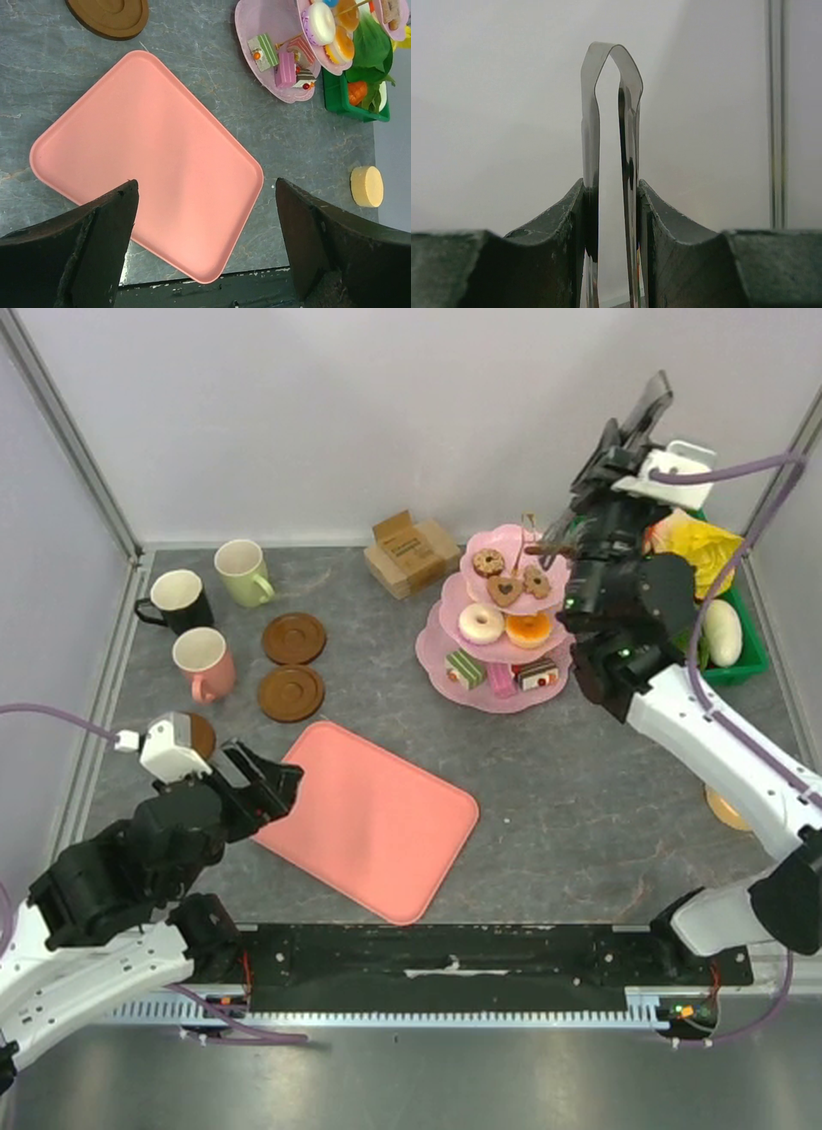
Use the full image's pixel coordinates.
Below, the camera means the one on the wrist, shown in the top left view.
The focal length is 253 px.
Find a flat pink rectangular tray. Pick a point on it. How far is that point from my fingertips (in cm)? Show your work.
Where the fingertips would meet: pixel (205, 187), depth ≈ 14.9 cm
Flat pink rectangular tray: pixel (147, 160), depth ≈ 34.8 cm
Ahead = object depth − fingertip depth = 34.8 − 14.9 = 19.9 cm
Right of the fingertips ≈ -8.3 cm
Down from the fingertips ≈ -1.1 cm
Total distance = √(ahead² + right² + down²) = √(19.9² + (-8.3)² + (-1.1)²) = 21.6 cm
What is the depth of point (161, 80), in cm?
37.3
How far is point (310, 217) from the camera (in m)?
0.10
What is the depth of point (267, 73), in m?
0.51
